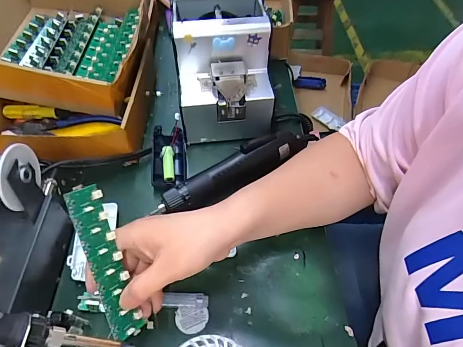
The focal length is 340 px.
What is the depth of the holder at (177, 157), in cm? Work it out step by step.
Edges: (160, 125), (160, 190)
True span across the line of sight ≈ 8.9 cm
Span in the image = 190 − 125 = 65 px
Distance from the camera = focal length × true span ÷ span in the image = 340 × 8.9 ÷ 65 = 46.6 cm
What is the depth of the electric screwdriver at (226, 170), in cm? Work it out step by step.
Edges: (151, 214), (290, 132)
True span across the line of sight ≈ 20.9 cm
Span in the image = √((290 − 151)² + (214 − 132)²) = 161 px
Distance from the camera = focal length × true span ÷ span in the image = 340 × 20.9 ÷ 161 = 44.1 cm
